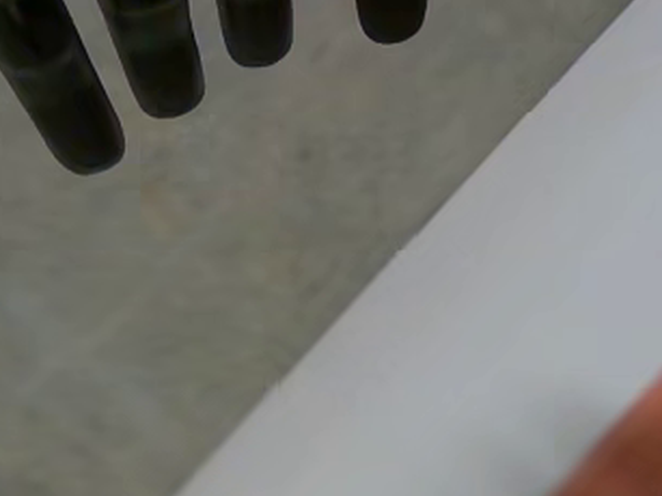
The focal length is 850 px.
> For the spot at (432,177) and the spot at (440,313), which is farther from the camera?
spot at (432,177)
> How far off is the spot at (423,279) from whoever took this picture, in m? Just the number.
0.553
> How far is it from the spot at (423,279) over to the spot at (652,46), in m? Just the number.
0.206
> Estimate how far from the lens the spot at (622,156) is. I need it in m. Just the number.
0.450
> Which one is deeper in the image, the spot at (443,29) or the spot at (259,475)?
spot at (443,29)
> Camera-to-spot at (652,46) range, in m? Just the number.
0.537
